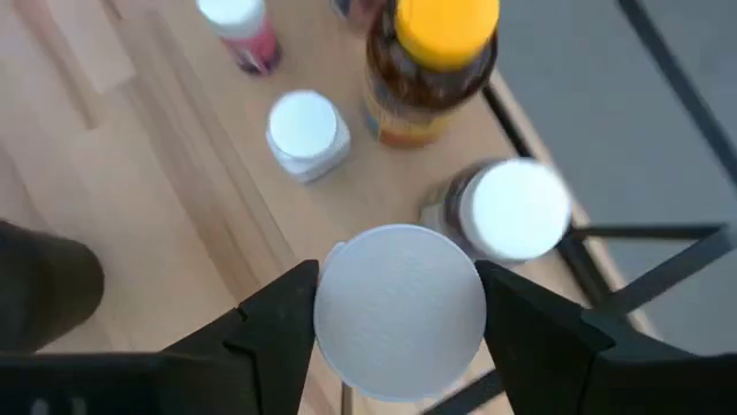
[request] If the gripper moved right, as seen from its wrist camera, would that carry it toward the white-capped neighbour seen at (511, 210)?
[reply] yes
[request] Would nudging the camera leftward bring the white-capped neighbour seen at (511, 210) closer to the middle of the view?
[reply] no
